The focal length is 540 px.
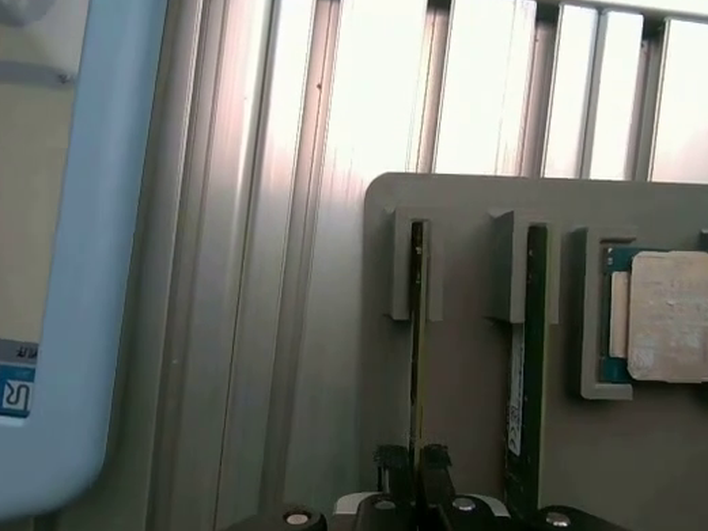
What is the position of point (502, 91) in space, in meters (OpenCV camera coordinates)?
(0.054, -0.063, 0.194)

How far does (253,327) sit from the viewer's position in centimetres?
19.2

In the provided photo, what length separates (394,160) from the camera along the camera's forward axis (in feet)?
0.634

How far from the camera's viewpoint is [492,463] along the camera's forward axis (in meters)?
0.184

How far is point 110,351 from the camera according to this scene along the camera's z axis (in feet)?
0.517

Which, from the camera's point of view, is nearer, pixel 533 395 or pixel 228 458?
pixel 533 395

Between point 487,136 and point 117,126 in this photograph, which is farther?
point 487,136

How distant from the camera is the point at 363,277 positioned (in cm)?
18.9

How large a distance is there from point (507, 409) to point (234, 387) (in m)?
0.097

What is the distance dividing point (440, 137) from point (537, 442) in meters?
0.108

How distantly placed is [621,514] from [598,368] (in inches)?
2.24

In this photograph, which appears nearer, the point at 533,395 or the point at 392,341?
the point at 533,395

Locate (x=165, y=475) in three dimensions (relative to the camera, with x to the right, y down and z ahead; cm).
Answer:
(-6.8, 7.6, 19.1)

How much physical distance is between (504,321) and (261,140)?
0.106 metres

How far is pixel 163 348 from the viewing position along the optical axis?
0.632 feet

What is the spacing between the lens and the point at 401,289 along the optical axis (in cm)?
16.7

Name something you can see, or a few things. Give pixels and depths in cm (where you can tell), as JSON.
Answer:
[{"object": "ribbed aluminium table", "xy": [347, 86], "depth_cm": 19.5}, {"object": "flat grey plastic holder", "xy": [468, 209], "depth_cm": 18.7}, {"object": "thin green ram stick", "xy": [416, 344]}, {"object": "square silver processor chip", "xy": [681, 318], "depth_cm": 17.2}]

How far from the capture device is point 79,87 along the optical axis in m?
0.159
